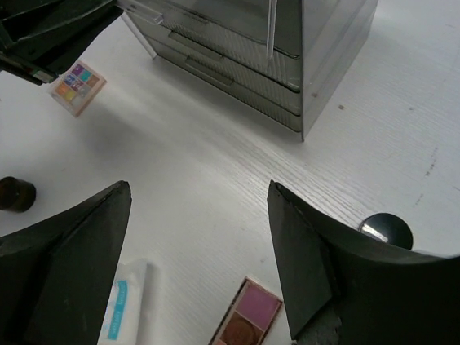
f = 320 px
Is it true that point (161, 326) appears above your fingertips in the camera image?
No.
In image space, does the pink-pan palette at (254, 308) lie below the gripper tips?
Yes.
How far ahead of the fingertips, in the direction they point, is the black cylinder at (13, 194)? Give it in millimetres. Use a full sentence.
The approach-axis offset between the TCP and the black cylinder at (13, 194) is 141 millimetres.
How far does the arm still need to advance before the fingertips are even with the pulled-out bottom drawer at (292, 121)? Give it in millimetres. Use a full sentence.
The forward distance from the fingertips along the tool axis to the pulled-out bottom drawer at (292, 121) is 171 millimetres.
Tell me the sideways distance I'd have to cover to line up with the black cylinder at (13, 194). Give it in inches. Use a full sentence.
Measured sideways from the fingers, the position of the black cylinder at (13, 194) is 10.2 inches to the left.
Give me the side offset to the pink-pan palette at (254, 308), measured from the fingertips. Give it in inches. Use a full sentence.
The horizontal offset in the image from the tool tip to the pink-pan palette at (254, 308) is 2.0 inches to the right.
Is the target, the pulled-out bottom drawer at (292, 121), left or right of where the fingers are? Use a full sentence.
Compared with the jaws, the pulled-out bottom drawer at (292, 121) is off to the right.
